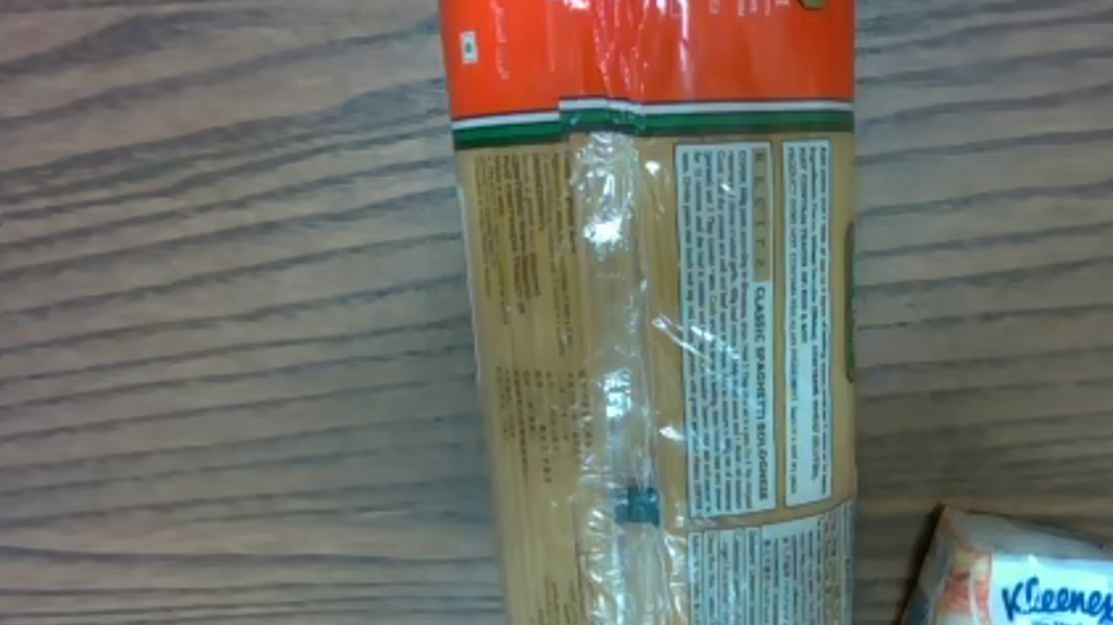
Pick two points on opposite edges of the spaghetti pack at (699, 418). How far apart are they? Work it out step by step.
True size ≈ 7.9 cm
Endpoints: (488, 420), (852, 418)
Size in pixels = √((852 - 488)² + (420 - 418)²) = 364 px
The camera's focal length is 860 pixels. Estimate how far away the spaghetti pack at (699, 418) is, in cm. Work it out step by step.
Depth = focal length × true size / size in pixels = 860 × 7.9 / 364 = 18.7 cm
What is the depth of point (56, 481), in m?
0.213
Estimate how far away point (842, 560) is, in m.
0.195
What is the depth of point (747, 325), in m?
0.168
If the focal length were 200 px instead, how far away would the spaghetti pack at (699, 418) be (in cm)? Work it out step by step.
Depth = focal length × true size / size in pixels = 200 × 7.9 / 364 = 4.3 cm
